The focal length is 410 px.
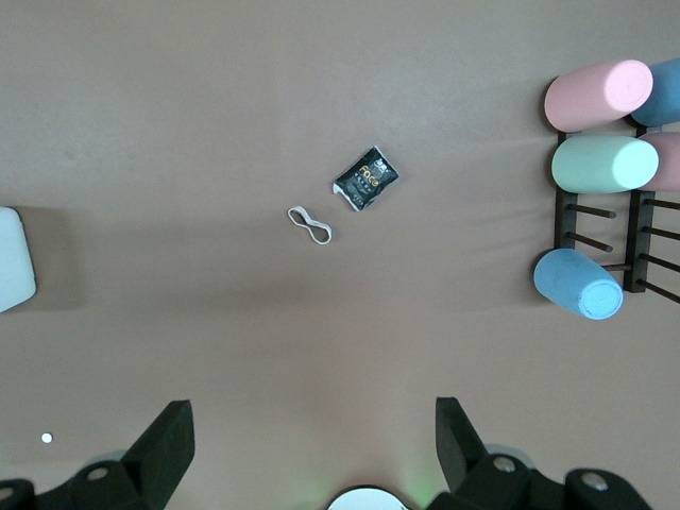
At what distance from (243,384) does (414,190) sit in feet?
1.32

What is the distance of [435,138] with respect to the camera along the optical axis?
0.56m

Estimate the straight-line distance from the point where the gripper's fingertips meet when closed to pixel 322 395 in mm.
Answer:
524

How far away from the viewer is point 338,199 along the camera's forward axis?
587 mm

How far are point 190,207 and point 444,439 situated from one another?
1.767 ft

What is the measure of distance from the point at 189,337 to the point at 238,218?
0.680 ft

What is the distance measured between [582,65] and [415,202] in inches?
10.95

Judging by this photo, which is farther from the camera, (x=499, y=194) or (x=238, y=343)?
(x=238, y=343)

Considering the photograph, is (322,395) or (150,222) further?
(322,395)

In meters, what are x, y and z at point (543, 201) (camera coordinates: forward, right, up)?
(0.579, 0.284, 0.078)

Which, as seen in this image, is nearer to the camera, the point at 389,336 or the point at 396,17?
the point at 396,17

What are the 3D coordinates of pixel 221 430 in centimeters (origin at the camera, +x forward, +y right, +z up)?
(68.0, -20.2, -29.0)

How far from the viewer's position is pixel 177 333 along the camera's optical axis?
0.64 meters

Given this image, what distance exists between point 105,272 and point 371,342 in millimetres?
418

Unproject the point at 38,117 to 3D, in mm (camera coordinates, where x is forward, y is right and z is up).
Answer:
(564, -421, 193)

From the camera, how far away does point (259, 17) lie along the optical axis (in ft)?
1.74

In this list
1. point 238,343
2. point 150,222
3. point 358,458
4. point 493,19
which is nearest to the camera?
point 493,19

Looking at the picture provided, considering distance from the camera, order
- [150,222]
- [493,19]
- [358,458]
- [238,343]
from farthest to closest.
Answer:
[358,458], [238,343], [150,222], [493,19]

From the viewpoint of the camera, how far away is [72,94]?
557mm

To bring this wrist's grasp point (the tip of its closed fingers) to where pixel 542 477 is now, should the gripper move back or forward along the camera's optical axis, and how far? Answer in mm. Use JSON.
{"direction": "back", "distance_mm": 58}

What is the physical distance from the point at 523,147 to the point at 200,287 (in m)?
0.51

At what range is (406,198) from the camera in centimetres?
58.4

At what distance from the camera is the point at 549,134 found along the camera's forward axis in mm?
556

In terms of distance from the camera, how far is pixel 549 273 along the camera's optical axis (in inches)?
21.76

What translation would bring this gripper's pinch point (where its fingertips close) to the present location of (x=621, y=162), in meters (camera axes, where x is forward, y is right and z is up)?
(0.277, 0.312, 0.162)

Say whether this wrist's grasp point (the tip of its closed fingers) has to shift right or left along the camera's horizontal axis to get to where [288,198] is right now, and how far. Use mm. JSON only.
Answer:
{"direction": "left", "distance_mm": 67}

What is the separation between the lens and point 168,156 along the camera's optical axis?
575 mm
